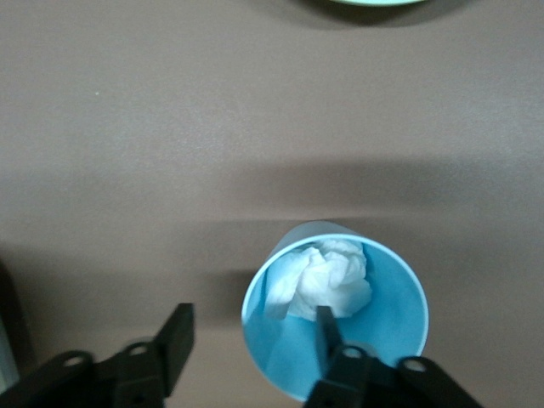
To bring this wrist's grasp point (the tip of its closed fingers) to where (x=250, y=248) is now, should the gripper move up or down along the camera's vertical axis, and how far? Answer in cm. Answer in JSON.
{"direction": "up", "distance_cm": 3.6}

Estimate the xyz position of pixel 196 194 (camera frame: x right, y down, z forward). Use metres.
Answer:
(-0.049, -0.009, 0.209)

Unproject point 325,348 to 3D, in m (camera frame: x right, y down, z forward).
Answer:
(0.019, 0.053, 0.123)

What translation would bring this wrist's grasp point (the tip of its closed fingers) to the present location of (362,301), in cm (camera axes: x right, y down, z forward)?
(5.9, -1.1, 1.6)

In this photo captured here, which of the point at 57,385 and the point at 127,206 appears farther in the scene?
the point at 127,206

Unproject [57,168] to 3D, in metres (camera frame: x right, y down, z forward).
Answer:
(-0.140, -0.025, 0.210)

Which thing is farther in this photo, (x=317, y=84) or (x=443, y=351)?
(x=443, y=351)

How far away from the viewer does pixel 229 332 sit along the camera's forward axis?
222mm

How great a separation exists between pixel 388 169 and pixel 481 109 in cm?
6.5

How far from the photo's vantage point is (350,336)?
175 millimetres

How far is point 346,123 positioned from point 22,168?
0.209 meters

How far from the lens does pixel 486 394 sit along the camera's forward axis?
221 millimetres

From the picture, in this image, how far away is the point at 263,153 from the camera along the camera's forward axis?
0.204 m

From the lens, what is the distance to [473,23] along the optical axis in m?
0.189

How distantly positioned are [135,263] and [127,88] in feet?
0.364

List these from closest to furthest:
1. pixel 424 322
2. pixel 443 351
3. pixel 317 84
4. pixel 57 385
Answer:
1. pixel 57 385
2. pixel 424 322
3. pixel 317 84
4. pixel 443 351

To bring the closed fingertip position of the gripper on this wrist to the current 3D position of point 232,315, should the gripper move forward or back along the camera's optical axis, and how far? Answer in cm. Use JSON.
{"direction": "forward", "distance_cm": 5.6}

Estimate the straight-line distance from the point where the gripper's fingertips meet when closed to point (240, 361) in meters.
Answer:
0.075

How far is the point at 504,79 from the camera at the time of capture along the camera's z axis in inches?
7.58

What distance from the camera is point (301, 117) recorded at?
0.200 m

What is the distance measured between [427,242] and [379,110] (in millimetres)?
88

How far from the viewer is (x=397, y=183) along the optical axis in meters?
0.204

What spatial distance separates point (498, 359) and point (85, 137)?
1.002 feet

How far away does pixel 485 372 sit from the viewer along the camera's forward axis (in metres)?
0.218

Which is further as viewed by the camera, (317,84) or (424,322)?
(317,84)

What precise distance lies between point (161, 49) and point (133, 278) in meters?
0.146

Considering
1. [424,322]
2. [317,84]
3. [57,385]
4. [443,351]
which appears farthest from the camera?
[443,351]
